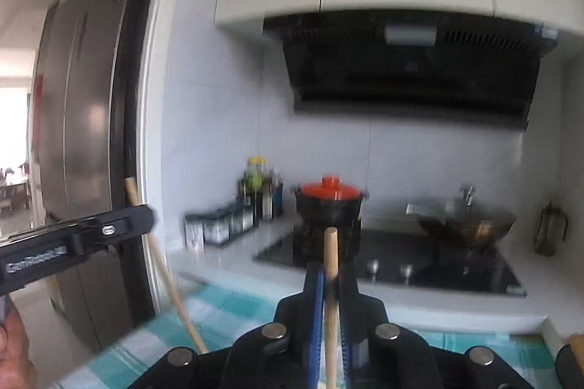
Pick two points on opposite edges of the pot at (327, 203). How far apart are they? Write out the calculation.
Actual size ≈ 20.4 cm
Edges: (296, 201), (362, 201)
Size in pixels = 362 - 296 = 66 px
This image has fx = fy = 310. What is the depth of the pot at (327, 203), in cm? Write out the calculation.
Depth = focal length * actual size / size in pixels = 310 * 20.4 / 66 = 95.8 cm
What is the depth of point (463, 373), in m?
0.063
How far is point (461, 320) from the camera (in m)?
0.581
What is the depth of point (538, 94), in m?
0.942
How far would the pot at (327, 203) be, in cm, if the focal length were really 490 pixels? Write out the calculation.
Depth = focal length * actual size / size in pixels = 490 * 20.4 / 66 = 151.5 cm
